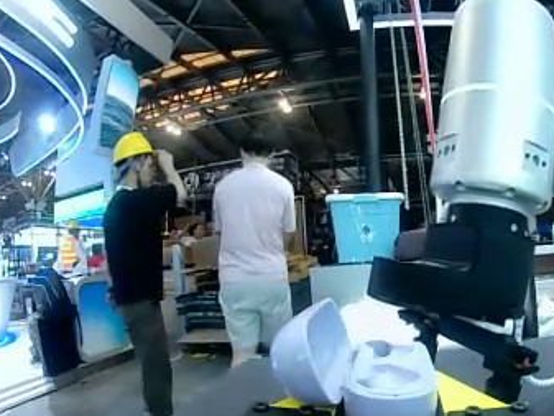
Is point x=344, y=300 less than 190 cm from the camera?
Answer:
yes
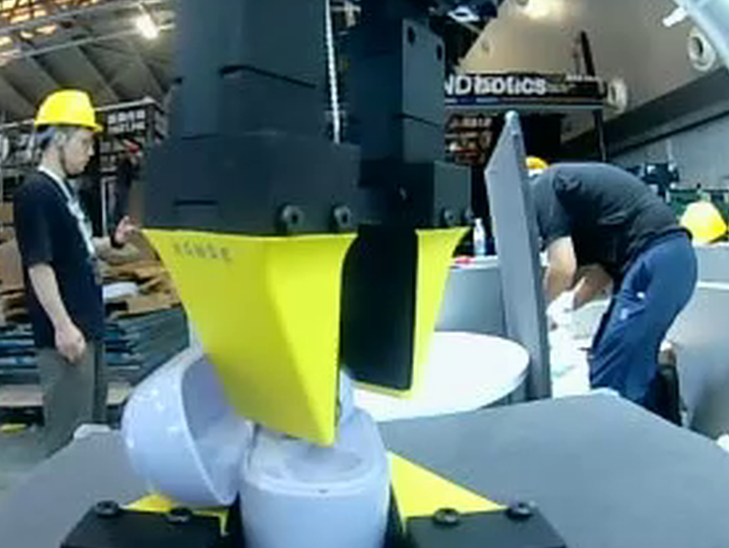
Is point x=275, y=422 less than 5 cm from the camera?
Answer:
no
